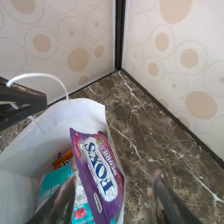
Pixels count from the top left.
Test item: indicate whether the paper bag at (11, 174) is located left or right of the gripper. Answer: left
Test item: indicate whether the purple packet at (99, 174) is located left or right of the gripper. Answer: left
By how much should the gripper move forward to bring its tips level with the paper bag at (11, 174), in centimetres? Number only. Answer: 7.5
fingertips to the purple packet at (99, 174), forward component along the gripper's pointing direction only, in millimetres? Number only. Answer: 68
